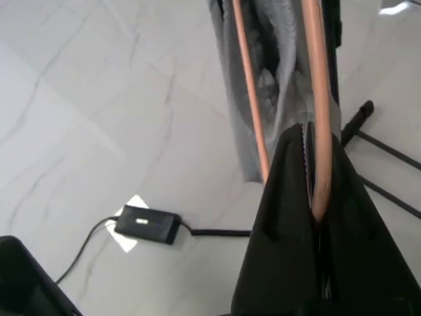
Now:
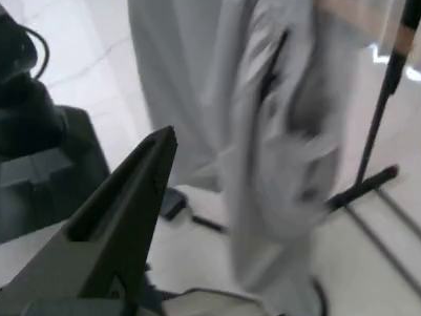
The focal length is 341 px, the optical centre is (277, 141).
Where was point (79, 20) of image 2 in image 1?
out of view
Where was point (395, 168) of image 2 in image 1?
[369, 105]
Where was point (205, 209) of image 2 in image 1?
[200, 220]
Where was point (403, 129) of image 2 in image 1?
[364, 57]
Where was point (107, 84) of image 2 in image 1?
[51, 125]
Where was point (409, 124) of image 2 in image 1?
[369, 49]
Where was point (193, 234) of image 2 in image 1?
[199, 248]
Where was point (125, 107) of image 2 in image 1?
[80, 143]
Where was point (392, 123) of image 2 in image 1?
[351, 55]
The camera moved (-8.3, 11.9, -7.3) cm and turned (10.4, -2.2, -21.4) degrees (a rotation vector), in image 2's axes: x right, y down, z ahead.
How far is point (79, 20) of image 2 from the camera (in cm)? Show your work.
Same point in image 1: out of view, so can't triangulate
Depth by eye ≈ 201.7 cm
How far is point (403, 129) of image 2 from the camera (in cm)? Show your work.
Same point in image 1: (364, 57)
Lens distortion: small
Corrected for the turn = (364, 57) rotated by (-10.4, 2.2, 21.4) degrees = (389, 158)
Disparity in y = 158 − 129 = 29 px
Pixels from centre = 158 − 141 = 17 px
Depth = (focal length × move down − pixels from centre × move ahead) / disparity = (341 × 11.9 − 17 × (-7.3)) / 29 = (4057.9 − (-124.1)) / 29 = 4182 / 29 = 144.2 cm
